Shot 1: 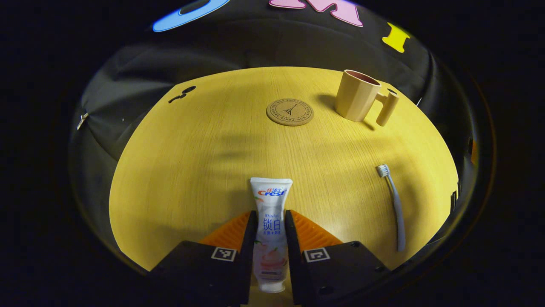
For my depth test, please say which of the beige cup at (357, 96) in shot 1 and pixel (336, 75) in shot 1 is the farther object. pixel (336, 75) in shot 1
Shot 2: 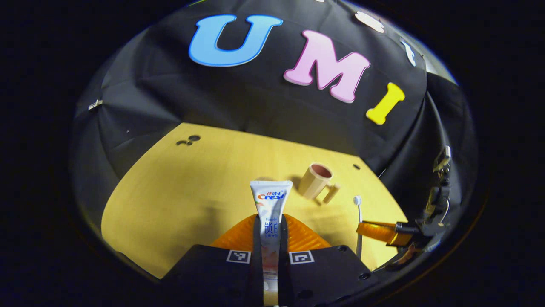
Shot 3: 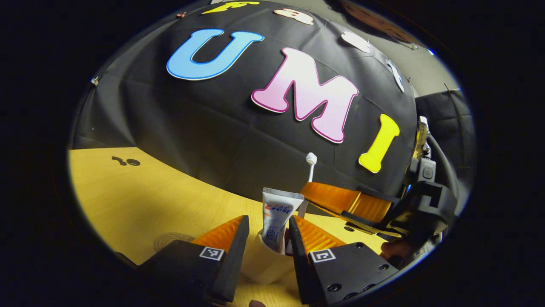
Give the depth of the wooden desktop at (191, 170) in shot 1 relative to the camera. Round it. about 18 centimetres
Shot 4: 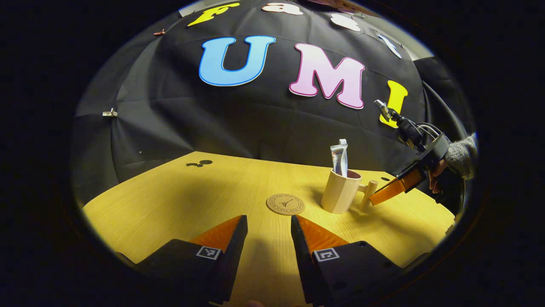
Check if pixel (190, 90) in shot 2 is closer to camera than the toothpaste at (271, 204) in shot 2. no
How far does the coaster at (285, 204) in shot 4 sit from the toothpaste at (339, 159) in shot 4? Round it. about 17 centimetres
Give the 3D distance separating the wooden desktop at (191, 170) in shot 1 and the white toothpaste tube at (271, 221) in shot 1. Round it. about 15 centimetres
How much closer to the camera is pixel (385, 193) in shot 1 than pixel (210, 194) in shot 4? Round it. 14 centimetres
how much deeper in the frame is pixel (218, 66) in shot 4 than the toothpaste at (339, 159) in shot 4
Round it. about 14 centimetres
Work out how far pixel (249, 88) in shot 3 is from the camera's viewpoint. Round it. about 37 centimetres
